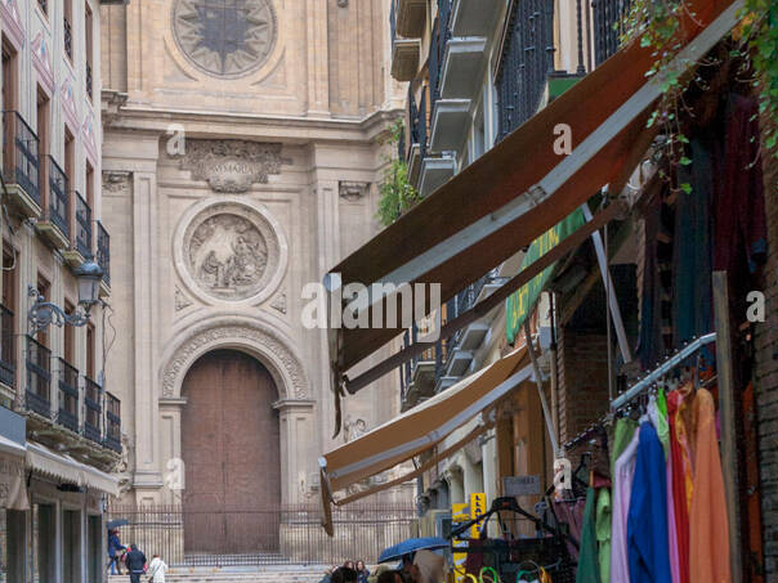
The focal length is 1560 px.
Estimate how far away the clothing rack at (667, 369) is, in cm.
545.3
